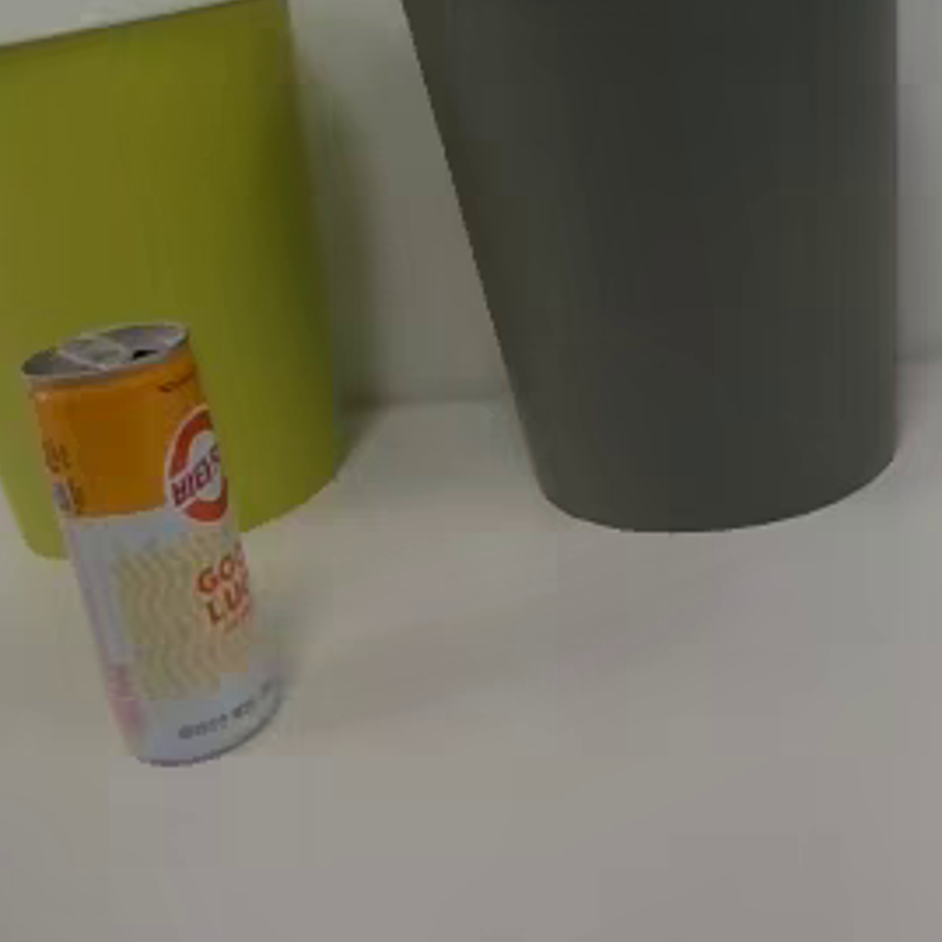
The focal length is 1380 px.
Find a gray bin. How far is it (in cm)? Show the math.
Location: (684, 211)
Edges: (477, 265), (895, 195)
Span in pixels = sqrt((895 - 477)^2 + (265 - 195)^2) = 424 px
Actual span ≈ 16.5 cm
Distance = focal length * actual span / span in pixels = 1380 * 16.5 / 424 = 53.7 cm
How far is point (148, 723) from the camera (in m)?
0.43
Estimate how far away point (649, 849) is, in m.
0.36
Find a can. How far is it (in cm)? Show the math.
Location: (131, 442)
Edges: (100, 329), (207, 754)
Span in pixels = sqrt((207 - 100)^2 + (754 - 329)^2) = 438 px
Actual span ≈ 13.9 cm
Distance = focal length * actual span / span in pixels = 1380 * 13.9 / 438 = 43.8 cm
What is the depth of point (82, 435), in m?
0.41
